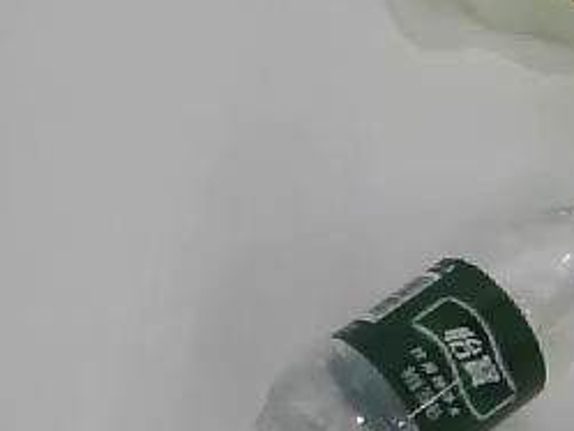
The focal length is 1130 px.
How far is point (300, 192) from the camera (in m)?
0.49
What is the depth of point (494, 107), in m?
0.53
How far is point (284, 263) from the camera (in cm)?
46.6
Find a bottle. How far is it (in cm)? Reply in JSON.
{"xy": [466, 342], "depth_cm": 37.1}
